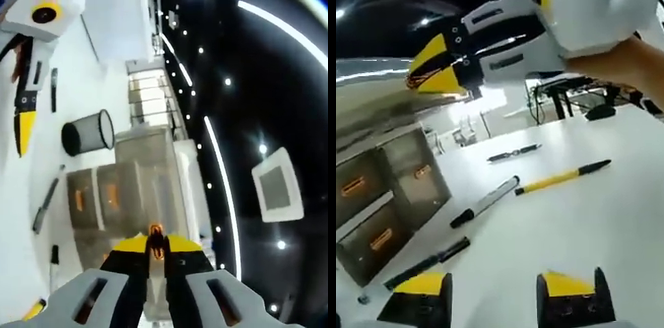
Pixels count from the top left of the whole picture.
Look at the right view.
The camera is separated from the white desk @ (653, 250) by 5in.
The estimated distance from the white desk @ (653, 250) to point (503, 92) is 189in.
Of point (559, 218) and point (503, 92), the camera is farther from point (503, 92).
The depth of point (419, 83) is 7in.
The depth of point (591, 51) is 5in.
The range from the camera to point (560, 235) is 7in.
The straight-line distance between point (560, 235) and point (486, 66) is 6in.
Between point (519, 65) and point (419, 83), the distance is 4in.
